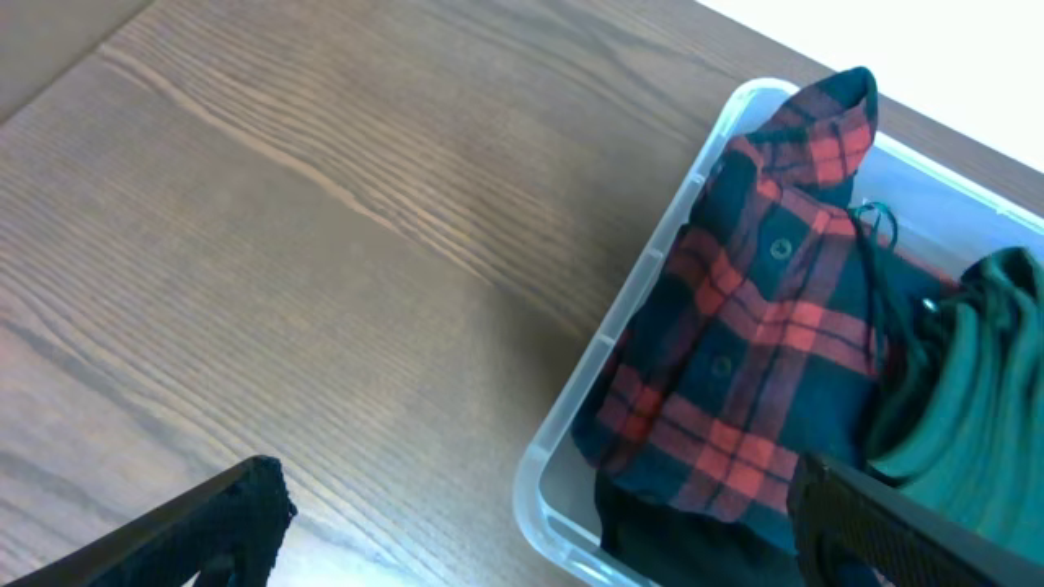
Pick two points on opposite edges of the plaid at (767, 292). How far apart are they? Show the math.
Physical size ~ 11.1 cm
Edge pixels: (676, 242), (873, 350)
Apparent size = sqrt((873 - 676)**2 + (350 - 242)**2) = 225 px
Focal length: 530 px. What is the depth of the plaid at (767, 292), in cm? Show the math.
Distance = focal length * physical size / apparent size = 530 * 11.1 / 225 = 26.1 cm
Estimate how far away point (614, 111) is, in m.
0.445
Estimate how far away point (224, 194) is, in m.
0.385
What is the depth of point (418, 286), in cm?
37.6
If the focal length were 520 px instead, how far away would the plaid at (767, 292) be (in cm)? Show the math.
Distance = focal length * physical size / apparent size = 520 * 11.1 / 225 = 25.7 cm
